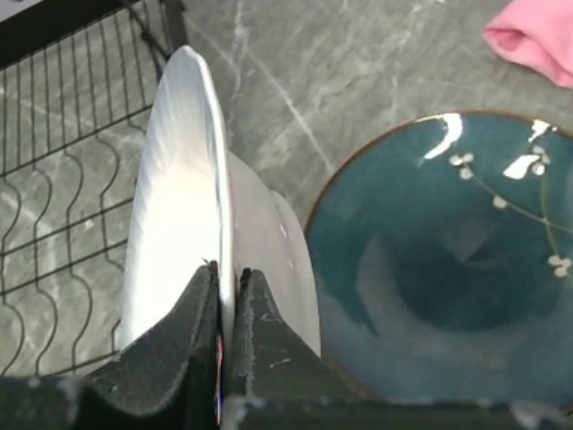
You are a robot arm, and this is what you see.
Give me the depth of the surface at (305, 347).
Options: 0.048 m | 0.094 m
0.094 m
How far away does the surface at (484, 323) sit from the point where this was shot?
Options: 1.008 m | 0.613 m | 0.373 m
0.373 m
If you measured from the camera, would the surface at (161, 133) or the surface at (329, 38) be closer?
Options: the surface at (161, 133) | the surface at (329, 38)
the surface at (161, 133)
